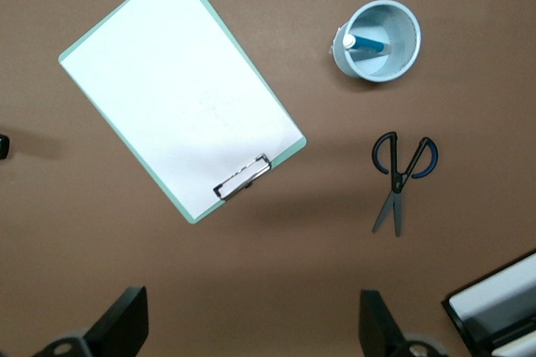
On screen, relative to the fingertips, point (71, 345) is lower.
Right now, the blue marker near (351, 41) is 31.4 centimetres from the gripper tips.
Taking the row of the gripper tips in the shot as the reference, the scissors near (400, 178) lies above it.
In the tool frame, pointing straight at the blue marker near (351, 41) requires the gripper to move up.
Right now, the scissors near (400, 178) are 42.7 centimetres from the gripper tips.
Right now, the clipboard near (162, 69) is 43.1 centimetres from the gripper tips.
